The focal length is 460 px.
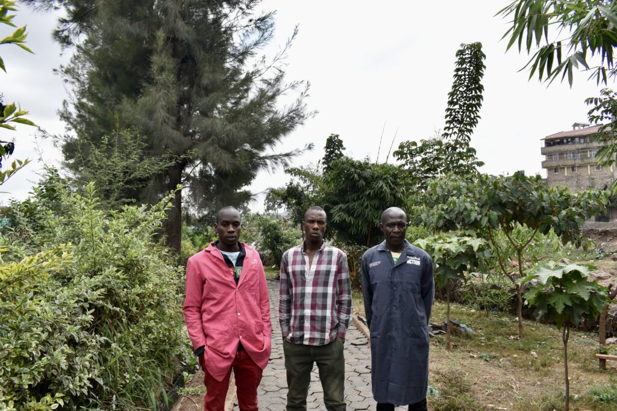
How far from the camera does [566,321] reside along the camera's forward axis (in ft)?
11.9

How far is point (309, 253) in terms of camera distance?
321 centimetres

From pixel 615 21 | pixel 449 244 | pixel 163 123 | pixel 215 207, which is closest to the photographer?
pixel 615 21

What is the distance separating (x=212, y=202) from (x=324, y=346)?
10651 mm

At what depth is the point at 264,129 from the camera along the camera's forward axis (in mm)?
12609

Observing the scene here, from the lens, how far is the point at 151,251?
558 cm

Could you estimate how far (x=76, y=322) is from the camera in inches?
132

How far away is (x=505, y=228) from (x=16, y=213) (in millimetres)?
6266

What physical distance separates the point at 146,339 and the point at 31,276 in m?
1.93

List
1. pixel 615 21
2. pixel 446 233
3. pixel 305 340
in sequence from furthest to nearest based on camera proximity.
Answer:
pixel 446 233 → pixel 615 21 → pixel 305 340

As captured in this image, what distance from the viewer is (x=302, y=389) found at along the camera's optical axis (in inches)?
121

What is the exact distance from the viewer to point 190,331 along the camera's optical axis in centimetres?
295

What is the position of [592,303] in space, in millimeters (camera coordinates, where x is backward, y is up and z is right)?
(-3344, -709, 2052)

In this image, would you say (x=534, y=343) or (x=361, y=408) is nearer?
(x=361, y=408)

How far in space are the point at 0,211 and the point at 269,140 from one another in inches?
304

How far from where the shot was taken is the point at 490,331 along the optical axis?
702 cm

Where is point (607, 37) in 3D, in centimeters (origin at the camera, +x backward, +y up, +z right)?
(-451, 164, 291)

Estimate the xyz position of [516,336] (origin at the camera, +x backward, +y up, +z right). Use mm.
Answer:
(-6730, -1909, 3026)

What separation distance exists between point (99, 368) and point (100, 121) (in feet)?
33.6

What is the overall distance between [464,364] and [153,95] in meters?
9.26

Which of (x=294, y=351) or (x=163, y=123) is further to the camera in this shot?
(x=163, y=123)

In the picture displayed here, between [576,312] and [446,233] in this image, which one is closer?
[576,312]

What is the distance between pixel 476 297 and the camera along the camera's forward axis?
7938mm
